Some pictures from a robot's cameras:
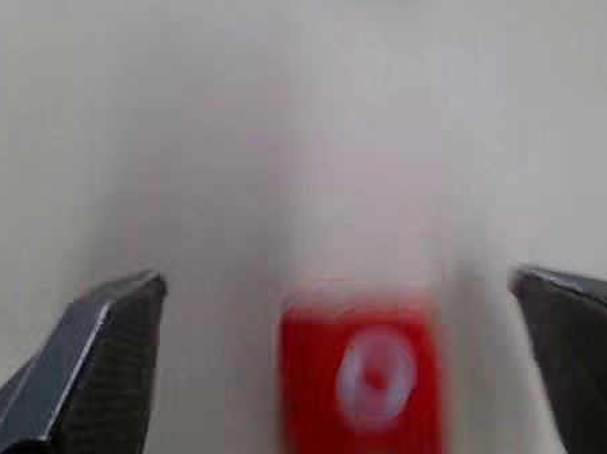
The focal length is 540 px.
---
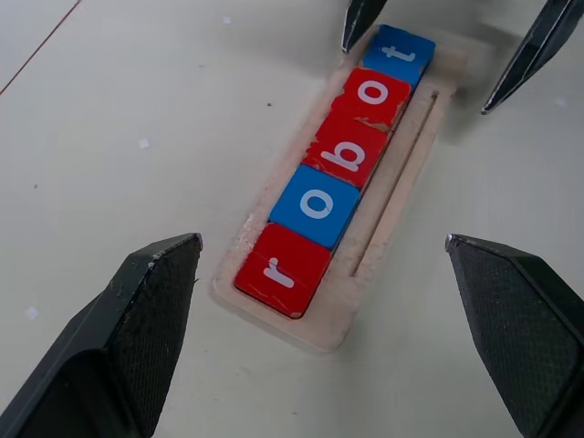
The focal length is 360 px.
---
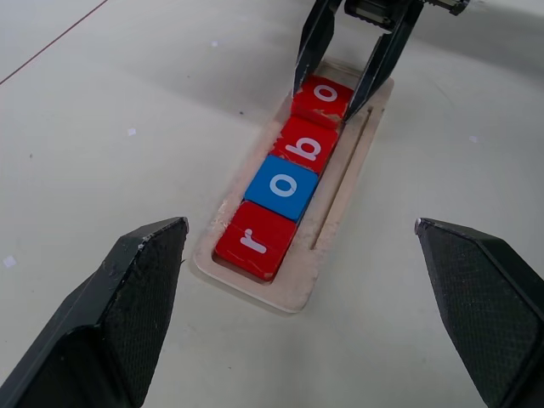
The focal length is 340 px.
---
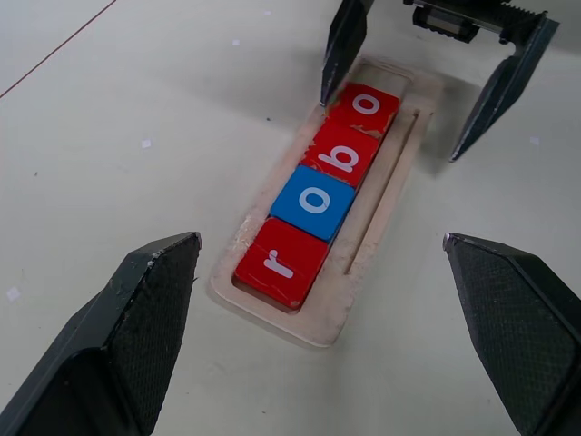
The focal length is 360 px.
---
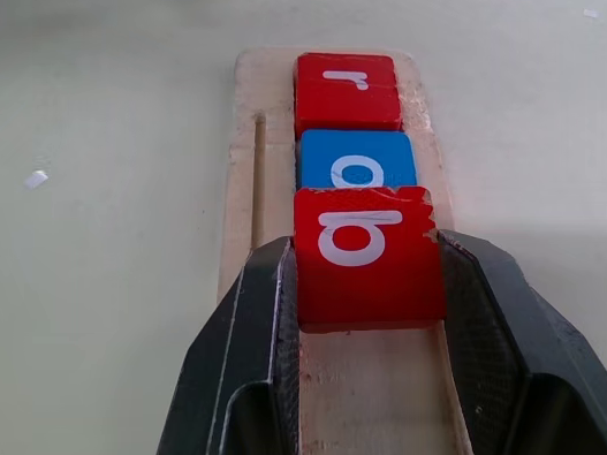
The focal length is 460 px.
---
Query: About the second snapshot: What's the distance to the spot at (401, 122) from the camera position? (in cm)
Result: Approximately 17.9 cm
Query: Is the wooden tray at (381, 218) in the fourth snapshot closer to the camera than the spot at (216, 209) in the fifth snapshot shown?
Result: No
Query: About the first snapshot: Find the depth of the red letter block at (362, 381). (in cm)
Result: Approximately 9.2 cm
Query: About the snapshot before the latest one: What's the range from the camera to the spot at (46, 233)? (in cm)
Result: Approximately 17.1 cm
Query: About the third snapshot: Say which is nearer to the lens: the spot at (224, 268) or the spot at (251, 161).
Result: The spot at (224, 268)
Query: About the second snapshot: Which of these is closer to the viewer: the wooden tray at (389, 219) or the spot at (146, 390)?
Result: The spot at (146, 390)
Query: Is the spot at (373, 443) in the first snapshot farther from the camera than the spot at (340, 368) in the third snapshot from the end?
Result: No
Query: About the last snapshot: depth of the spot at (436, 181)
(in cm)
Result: Approximately 12.7 cm
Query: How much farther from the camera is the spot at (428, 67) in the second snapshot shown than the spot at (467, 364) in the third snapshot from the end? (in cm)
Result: 11.3 cm
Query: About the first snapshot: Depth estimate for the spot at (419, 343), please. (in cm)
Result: Approximately 9.6 cm
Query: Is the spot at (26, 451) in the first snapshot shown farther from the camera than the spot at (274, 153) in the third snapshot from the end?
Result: No
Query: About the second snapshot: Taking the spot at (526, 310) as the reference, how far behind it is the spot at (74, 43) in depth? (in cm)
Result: Approximately 14.6 cm
